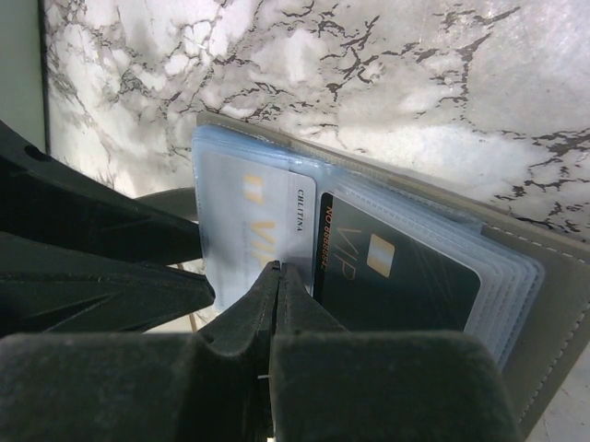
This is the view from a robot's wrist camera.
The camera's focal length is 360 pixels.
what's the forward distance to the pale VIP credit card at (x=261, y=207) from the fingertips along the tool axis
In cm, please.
1.6 centimetres
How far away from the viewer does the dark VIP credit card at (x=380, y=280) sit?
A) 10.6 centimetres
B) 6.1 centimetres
A
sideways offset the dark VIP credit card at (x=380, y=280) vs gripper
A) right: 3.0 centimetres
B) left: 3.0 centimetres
A
